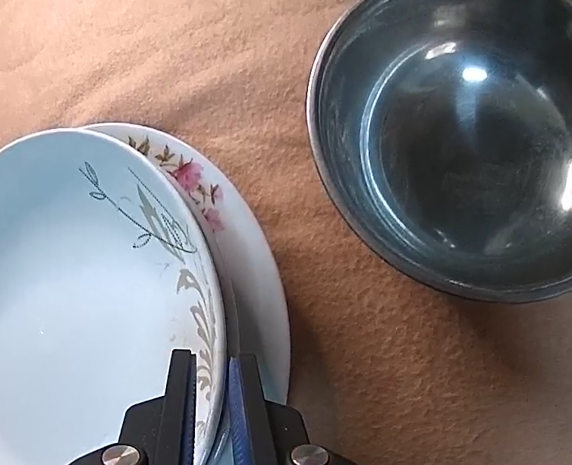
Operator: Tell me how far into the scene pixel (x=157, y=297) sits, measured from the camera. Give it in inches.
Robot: About 6.2 in
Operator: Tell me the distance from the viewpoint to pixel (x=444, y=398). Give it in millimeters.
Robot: About 159 mm
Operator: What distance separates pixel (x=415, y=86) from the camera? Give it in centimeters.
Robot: About 16.1 cm
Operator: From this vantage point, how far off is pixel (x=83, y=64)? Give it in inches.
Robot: About 9.8 in
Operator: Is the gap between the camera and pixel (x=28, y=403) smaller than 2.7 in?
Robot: No
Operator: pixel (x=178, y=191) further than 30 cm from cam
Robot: No
